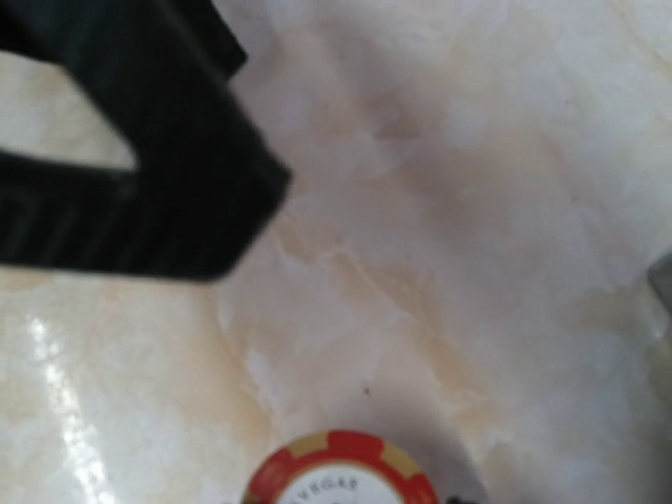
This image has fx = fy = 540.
Q1. How far back from the lens is pixel (393,32)?
1) 37.2 centimeters
2) 16.8 centimeters
3) 25.0 centimeters
4) 55.4 centimeters
A1. 2)

Q2. Can you tell if pixel (631,356) is more than 9.3 centimeters away from the camera?
1) Yes
2) No
A2. 1)

Q3. Please give distance of pixel (134,397) from pixel (267,106).
1) 9.1 centimeters
2) 1.4 centimeters
3) 4.9 centimeters
4) 2.6 centimeters
A3. 1)

Q4. Need depth of pixel (402,171) from the camera.
1) 31.8 centimeters
2) 15.0 centimeters
A4. 2)

Q5. Pixel (399,392) is how far from the camera?
1) 27.1 centimeters
2) 6.3 centimeters
3) 56.2 centimeters
4) 13.0 centimeters
A5. 4)

Q6. From the camera's point of view, is pixel (134,397) more than 32 centimeters away?
1) Yes
2) No
A6. 2)

Q7. How far would I have to move to get from pixel (402,171) to pixel (591,309) in a straight line?
1) 3.3 centimeters
2) 6.5 centimeters
3) 1.7 centimeters
A7. 2)

Q8. depth from camera for pixel (267,106)
1) 31.5 centimeters
2) 7.9 centimeters
3) 3.9 centimeters
4) 15.8 centimeters
A8. 4)

